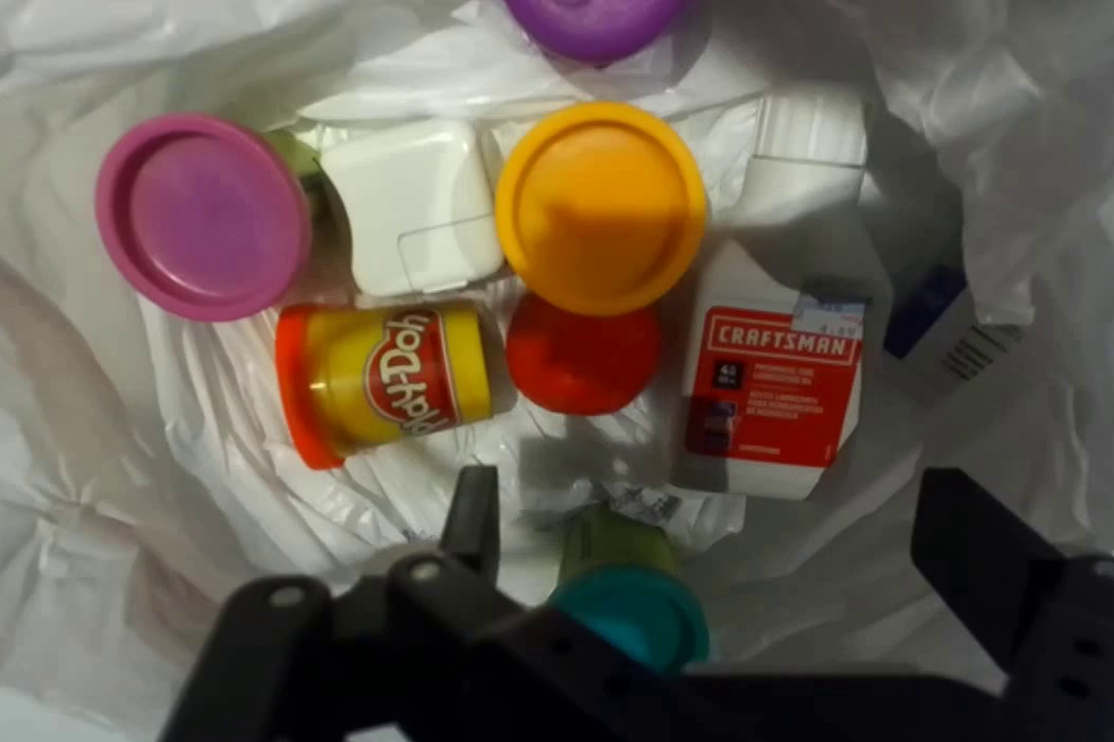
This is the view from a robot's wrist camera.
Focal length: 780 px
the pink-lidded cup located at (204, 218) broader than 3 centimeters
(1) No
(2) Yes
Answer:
2
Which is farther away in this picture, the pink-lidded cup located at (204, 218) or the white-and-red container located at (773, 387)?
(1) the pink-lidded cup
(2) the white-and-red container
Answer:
2
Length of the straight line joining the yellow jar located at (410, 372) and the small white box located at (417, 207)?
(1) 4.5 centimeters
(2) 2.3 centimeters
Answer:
1
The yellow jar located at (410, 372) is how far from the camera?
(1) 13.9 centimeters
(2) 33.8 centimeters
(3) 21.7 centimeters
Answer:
3
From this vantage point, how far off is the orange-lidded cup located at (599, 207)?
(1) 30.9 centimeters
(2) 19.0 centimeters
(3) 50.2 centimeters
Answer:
2
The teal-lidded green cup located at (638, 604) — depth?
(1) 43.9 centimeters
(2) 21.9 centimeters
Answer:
2
